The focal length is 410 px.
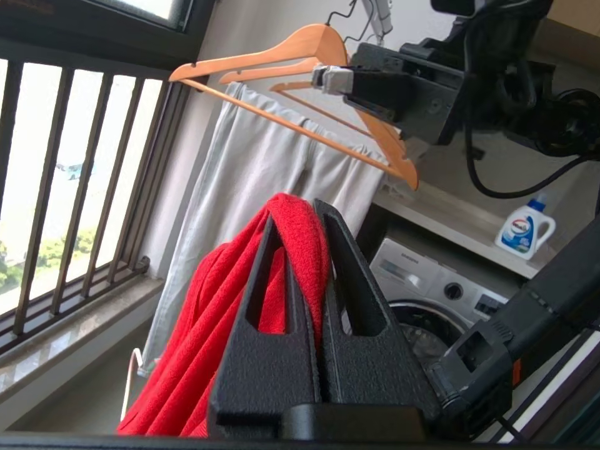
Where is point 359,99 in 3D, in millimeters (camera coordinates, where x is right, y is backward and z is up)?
(44, -312, 94)

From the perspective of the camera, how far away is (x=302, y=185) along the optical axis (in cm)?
84.9

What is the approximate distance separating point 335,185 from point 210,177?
0.288m

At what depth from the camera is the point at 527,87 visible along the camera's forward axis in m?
0.340

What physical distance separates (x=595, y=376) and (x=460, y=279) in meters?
0.485

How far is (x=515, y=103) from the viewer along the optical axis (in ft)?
1.125

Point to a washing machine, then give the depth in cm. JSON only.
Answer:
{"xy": [429, 294], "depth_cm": 150.7}

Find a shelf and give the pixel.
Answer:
(455,225)

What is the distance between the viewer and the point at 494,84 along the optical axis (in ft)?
1.087

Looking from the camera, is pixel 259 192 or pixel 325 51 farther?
pixel 259 192

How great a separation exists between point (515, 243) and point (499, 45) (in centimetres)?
143.0

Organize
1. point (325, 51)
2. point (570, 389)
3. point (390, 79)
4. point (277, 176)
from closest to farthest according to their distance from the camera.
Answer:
point (390, 79) → point (325, 51) → point (277, 176) → point (570, 389)

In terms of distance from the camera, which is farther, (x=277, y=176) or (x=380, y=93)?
(x=277, y=176)

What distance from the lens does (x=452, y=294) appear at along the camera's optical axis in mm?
1485

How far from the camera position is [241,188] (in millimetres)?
897

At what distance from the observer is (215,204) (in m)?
0.910

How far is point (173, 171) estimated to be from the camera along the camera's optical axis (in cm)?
150.6

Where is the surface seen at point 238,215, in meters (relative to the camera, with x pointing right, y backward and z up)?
(-0.140, -0.903, 0.021)

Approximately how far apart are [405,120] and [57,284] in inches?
48.55
